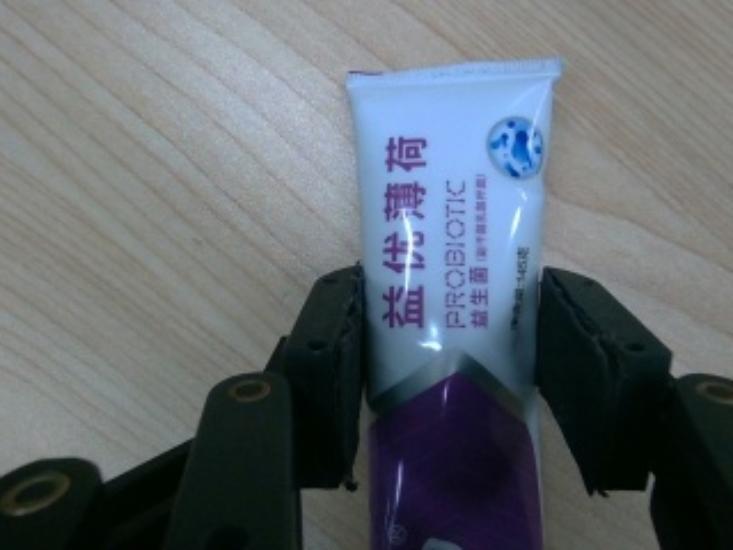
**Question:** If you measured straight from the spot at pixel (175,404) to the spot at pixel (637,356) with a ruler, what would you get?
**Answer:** 9.5 cm.

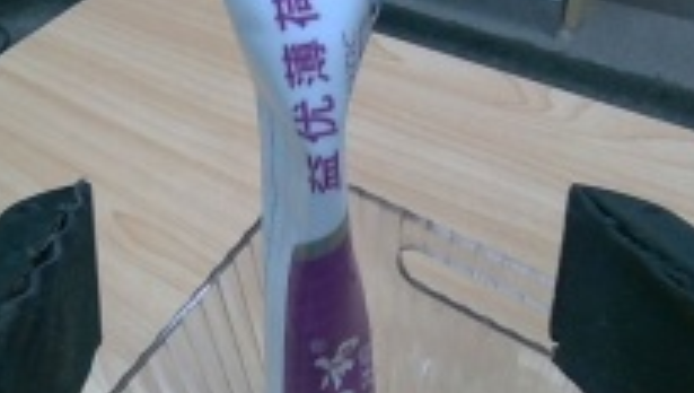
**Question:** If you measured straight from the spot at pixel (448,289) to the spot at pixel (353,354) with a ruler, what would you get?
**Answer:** 3.5 cm.

